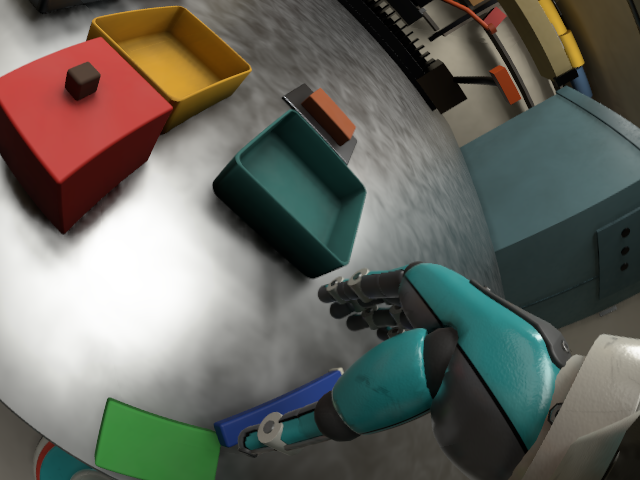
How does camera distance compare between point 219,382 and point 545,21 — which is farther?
point 545,21

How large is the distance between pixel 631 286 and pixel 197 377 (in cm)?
277.9

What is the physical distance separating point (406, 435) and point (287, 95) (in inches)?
18.85

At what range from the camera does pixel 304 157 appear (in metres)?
0.316

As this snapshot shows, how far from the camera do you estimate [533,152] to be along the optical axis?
1647 millimetres

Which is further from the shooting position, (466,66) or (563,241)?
(466,66)

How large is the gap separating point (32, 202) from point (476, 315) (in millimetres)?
223

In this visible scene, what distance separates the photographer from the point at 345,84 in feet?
1.967

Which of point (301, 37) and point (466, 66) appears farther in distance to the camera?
point (466, 66)

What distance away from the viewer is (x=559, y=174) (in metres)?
1.335

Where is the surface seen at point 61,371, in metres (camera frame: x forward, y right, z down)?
(0.093, -0.140, 0.071)

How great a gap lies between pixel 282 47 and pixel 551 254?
5.906ft

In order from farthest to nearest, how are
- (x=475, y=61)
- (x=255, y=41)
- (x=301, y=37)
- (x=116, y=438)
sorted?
1. (x=475, y=61)
2. (x=301, y=37)
3. (x=255, y=41)
4. (x=116, y=438)

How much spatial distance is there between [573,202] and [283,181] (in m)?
1.750

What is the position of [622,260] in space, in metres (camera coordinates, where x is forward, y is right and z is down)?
(1.094, 2.068, 0.140)

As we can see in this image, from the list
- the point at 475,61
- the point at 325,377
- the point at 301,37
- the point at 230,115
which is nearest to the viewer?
the point at 325,377

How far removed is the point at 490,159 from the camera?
2.022 meters

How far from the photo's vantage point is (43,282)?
0.102 metres

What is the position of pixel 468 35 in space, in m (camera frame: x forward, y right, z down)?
(2.624, 1.961, -2.700)

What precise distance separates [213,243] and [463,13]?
417.3cm

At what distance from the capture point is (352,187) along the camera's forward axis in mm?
327

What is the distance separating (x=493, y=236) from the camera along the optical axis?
151.9 cm

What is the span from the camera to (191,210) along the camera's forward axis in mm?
199
